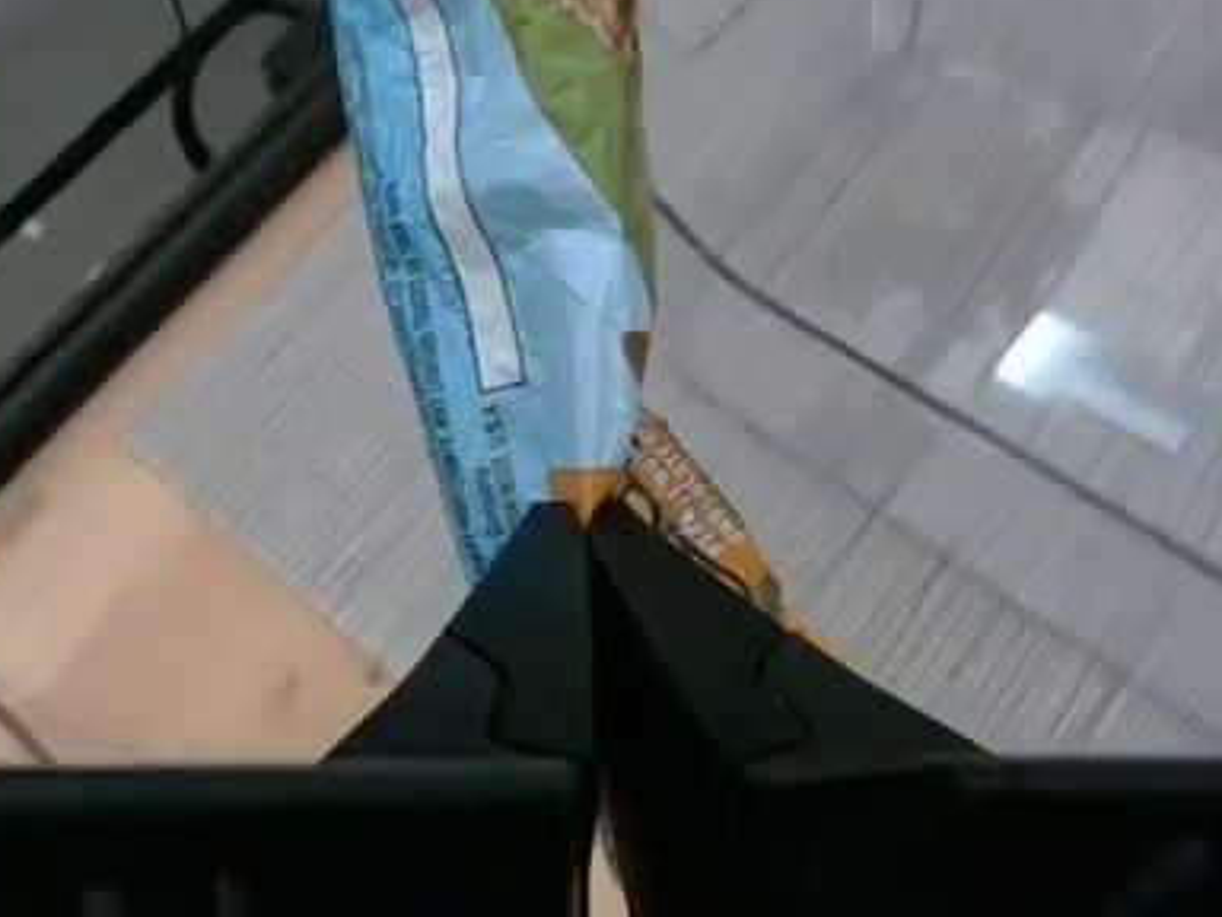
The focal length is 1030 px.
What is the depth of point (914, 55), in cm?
34.2
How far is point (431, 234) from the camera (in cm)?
11.3
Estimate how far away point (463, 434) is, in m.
0.11
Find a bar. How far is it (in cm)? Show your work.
Location: (482, 186)
Edges: (362, 183), (639, 143)
Size in pixels = √((639 − 362)² + (183 − 143)²) = 280 px
Actual size ≈ 3.1 cm
Depth = focal length × actual size ÷ size in pixels = 1030 × 3.1 ÷ 280 = 11.4 cm
